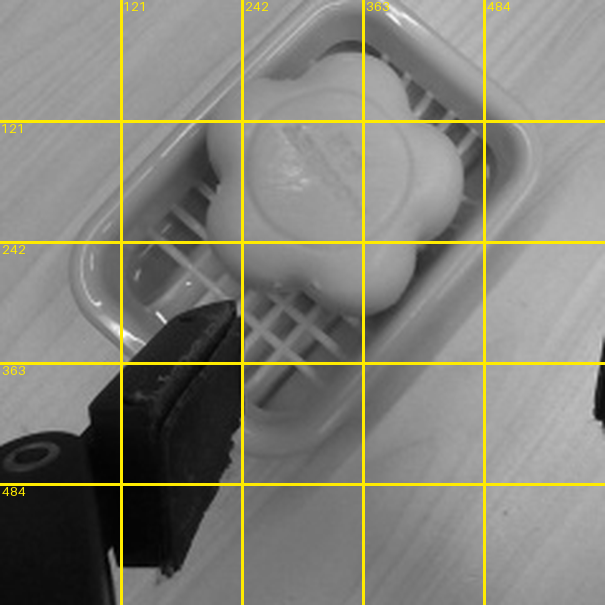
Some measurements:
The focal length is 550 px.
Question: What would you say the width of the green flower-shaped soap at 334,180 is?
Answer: approx. 5.8cm

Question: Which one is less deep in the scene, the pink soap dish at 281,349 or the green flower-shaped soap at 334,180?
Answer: the green flower-shaped soap

